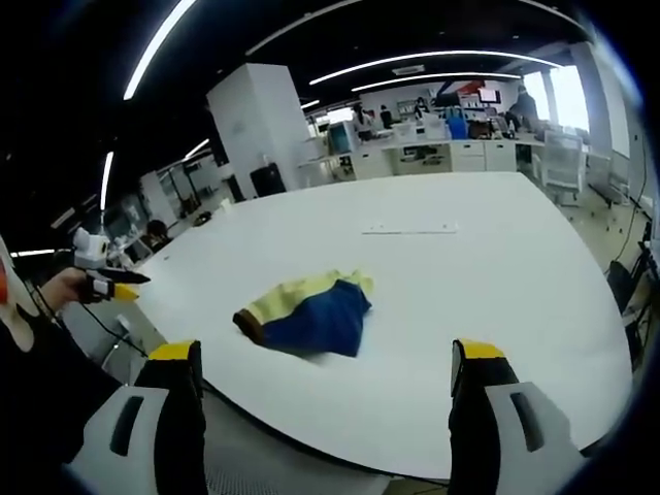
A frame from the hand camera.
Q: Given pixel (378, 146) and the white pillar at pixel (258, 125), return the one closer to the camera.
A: Out of pixel (378, 146) and the white pillar at pixel (258, 125), closest to the camera is pixel (378, 146).
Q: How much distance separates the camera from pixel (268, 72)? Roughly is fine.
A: Looking through the camera, pixel (268, 72) is about 245 cm away.
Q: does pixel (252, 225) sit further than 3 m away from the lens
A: No
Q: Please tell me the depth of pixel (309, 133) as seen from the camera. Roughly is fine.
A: From the lens, pixel (309, 133) is about 332 cm away.
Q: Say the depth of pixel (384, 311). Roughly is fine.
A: Pixel (384, 311) appears at a camera distance of 39 cm.
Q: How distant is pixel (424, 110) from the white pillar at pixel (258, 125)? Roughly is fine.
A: Straight-line distance, the white pillar at pixel (258, 125) to pixel (424, 110): 461 cm.
